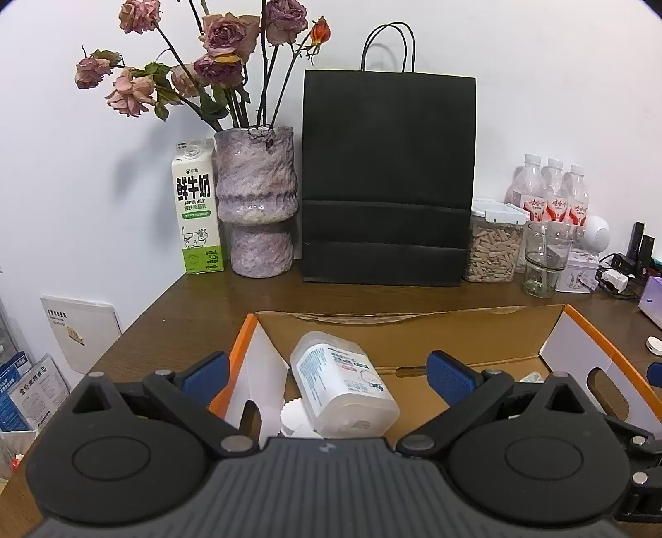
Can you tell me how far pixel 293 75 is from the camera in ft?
1.550

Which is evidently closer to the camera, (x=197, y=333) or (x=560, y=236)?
(x=197, y=333)

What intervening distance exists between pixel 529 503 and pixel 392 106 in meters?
0.464

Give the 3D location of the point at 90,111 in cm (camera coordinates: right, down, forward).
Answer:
(-58.8, -40.9, 50.7)

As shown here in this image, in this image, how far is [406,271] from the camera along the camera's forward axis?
1.583 ft

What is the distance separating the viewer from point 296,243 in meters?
0.556

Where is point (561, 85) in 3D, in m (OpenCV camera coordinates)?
(0.483, -0.396, 0.408)

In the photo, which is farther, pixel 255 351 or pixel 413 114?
pixel 413 114

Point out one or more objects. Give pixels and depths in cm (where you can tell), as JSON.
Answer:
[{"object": "seed container", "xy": [492, 244], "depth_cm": 46.0}, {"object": "black paper bag", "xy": [387, 178], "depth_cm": 43.6}, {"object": "glass", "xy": [544, 265]}, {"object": "open cardboard box", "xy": [414, 318], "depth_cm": 27.7}, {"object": "milk carton", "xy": [197, 215], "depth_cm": 49.7}, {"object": "white plastic jar", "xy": [344, 385], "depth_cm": 20.8}]

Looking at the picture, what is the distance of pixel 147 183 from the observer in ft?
1.906

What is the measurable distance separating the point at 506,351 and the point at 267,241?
0.385m

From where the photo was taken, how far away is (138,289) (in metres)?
0.699

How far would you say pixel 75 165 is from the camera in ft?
1.861

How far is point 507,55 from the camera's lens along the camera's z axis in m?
0.407

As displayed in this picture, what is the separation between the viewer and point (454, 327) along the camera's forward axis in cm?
28.1

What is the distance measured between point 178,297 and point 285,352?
26.5cm

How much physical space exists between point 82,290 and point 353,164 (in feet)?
2.846

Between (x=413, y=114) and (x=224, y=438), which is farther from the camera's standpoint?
(x=413, y=114)
